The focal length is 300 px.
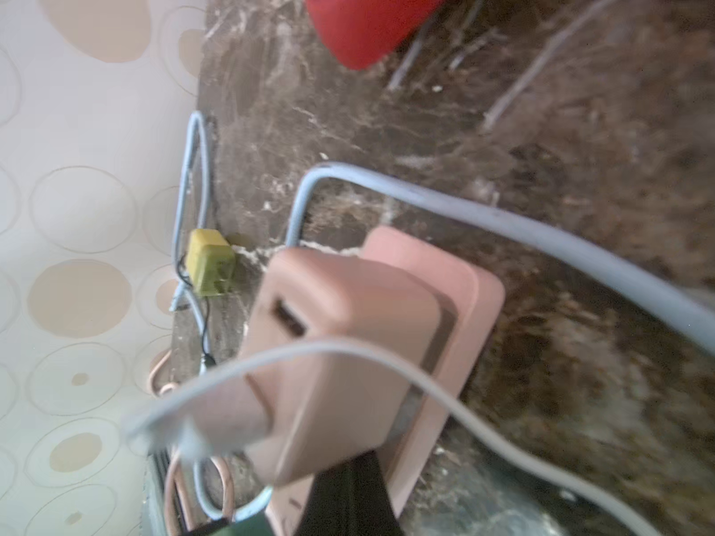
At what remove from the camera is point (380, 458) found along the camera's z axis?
0.296ft

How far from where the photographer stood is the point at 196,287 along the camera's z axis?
0.253 m

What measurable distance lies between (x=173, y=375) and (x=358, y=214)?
0.389 meters

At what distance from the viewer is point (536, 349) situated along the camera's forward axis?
0.093 metres

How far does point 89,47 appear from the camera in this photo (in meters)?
0.343

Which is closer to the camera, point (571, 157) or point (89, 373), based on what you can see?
point (571, 157)

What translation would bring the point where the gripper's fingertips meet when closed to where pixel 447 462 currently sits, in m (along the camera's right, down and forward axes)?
(0.036, 0.017, 0.017)

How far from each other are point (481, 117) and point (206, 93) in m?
0.341

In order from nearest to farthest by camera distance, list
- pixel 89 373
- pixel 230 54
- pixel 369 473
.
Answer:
pixel 369 473, pixel 230 54, pixel 89 373

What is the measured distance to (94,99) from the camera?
35.7 centimetres

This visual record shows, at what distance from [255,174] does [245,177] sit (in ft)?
0.065

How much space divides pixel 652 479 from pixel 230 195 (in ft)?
0.976

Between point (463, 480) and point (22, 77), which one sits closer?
point (463, 480)

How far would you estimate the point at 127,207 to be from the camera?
1.330ft

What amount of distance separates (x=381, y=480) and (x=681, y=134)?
10.3cm

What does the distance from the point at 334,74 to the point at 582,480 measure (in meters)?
0.192

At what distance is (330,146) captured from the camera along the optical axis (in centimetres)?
16.9

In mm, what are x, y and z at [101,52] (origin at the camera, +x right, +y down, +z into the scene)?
(-311, -243, 351)

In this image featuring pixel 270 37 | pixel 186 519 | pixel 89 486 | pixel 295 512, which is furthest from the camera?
pixel 89 486

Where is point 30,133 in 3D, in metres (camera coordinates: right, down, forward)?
(-0.376, -0.143, 0.330)

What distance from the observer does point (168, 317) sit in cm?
47.4

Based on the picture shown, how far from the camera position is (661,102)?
7.6cm

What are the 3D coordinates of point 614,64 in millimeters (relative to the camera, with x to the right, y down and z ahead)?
(69, -51, 82)

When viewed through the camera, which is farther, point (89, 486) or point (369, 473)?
point (89, 486)

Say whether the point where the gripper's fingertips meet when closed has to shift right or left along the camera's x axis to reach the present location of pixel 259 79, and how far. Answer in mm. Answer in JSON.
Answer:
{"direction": "left", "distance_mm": 77}

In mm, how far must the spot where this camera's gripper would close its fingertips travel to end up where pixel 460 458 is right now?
44

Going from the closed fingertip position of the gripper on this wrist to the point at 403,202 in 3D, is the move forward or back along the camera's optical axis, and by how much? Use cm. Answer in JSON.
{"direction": "forward", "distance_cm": 3.6}
